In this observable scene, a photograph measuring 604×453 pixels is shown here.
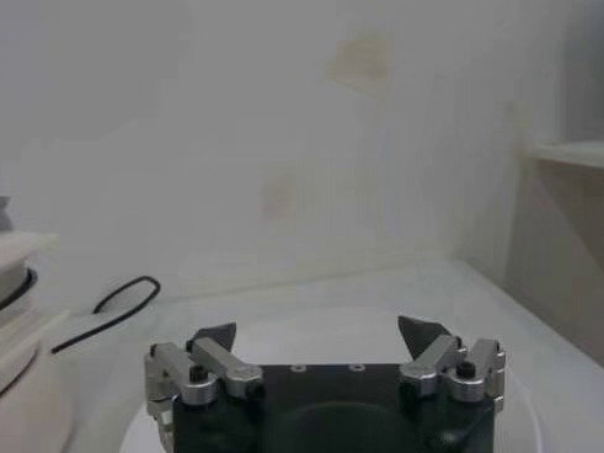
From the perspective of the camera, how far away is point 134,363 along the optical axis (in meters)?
0.48

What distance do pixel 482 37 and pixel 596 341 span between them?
0.54m

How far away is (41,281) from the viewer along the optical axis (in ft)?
2.04

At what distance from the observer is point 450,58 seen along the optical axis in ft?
1.88

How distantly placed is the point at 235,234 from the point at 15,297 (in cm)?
33.9

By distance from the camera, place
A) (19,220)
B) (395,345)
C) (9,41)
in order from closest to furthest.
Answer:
(395,345) < (9,41) < (19,220)

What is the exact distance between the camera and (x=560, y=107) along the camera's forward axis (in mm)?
598

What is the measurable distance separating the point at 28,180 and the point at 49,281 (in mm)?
157

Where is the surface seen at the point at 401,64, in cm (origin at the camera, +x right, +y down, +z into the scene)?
(14.0, -22.6, 57.2)

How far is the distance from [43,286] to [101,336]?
0.16 metres

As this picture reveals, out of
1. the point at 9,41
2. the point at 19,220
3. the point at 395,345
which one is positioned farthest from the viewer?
the point at 19,220

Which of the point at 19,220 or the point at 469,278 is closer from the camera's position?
the point at 469,278

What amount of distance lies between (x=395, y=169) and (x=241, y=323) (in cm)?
31.4

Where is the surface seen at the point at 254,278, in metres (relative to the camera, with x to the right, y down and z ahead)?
(-0.075, 0.082, 0.634)

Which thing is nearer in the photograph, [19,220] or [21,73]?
[21,73]

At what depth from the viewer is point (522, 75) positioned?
58.5cm

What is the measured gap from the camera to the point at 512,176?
0.62 m

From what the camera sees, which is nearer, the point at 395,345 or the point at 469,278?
the point at 395,345

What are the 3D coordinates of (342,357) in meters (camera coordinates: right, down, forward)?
(0.042, 0.136, 0.417)

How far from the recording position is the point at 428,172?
24.06 inches

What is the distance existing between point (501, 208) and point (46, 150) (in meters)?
0.69

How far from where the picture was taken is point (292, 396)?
0.15m

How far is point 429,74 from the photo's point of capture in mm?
577
